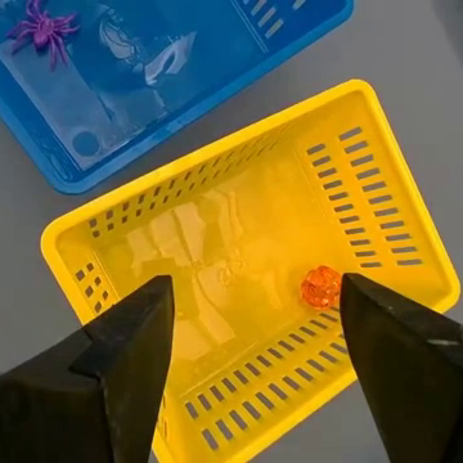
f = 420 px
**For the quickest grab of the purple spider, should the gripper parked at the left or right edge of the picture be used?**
left

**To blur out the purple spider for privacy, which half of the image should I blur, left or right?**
left

